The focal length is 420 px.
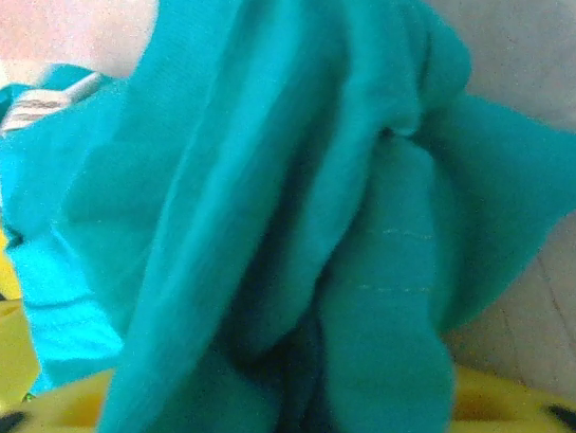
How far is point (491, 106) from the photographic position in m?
0.061

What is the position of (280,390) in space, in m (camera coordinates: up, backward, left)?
(-0.025, -0.061, 0.001)

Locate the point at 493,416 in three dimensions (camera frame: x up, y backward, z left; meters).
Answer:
(-0.032, -0.066, -0.032)

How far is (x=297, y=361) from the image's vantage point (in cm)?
6.0

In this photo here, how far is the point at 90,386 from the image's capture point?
0.233ft

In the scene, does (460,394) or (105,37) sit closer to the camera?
(460,394)

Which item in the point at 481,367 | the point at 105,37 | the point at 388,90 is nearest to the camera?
the point at 388,90

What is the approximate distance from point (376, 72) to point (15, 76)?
0.815ft

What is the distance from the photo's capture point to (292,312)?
5.7 cm

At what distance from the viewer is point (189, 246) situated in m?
0.055

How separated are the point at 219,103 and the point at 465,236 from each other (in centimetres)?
4.2

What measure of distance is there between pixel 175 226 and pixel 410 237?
1.27 inches

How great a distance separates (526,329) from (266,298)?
0.046 m

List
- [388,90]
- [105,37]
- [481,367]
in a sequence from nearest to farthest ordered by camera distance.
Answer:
1. [388,90]
2. [481,367]
3. [105,37]

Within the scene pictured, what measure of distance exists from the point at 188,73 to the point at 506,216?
0.057m

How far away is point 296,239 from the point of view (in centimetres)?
5.5

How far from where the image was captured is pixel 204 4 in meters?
0.067

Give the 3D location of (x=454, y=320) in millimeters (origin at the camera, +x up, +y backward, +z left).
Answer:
(-17, -71, -28)

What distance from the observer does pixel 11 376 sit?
0.437ft

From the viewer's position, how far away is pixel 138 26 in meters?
0.126

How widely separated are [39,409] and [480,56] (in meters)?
0.088

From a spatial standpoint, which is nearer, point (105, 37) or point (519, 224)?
point (519, 224)
